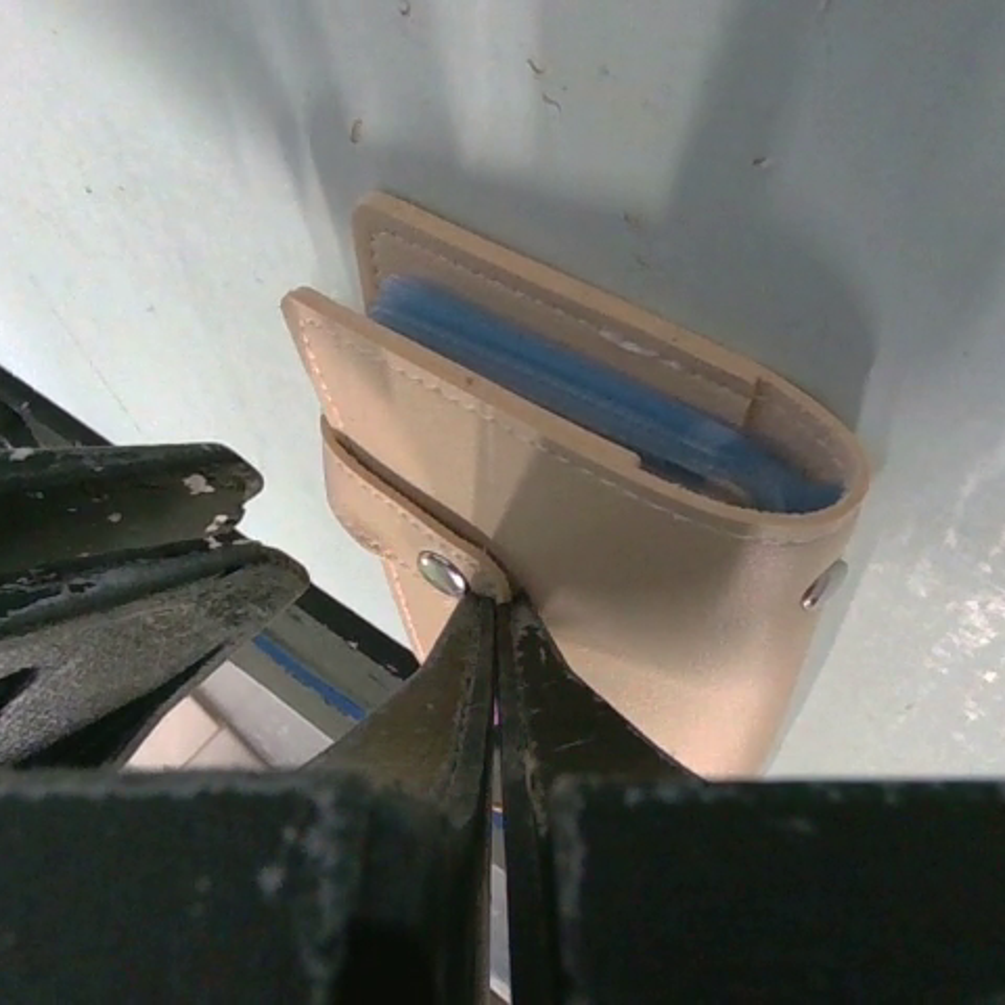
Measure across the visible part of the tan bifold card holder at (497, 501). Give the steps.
Actual size ~ 7.7 cm
Edge pixels: (315, 385), (817, 611)
Size in pixels = sqrt((817 - 315)**2 + (611 - 385)**2) = 551 px
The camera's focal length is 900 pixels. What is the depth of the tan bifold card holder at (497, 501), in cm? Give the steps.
Distance = focal length * actual size / size in pixels = 900 * 7.7 / 551 = 12.6 cm
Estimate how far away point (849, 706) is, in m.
0.134
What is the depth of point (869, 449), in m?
0.097
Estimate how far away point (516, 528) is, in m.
0.124
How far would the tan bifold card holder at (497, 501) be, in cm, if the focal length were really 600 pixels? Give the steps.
Distance = focal length * actual size / size in pixels = 600 * 7.7 / 551 = 8.4 cm
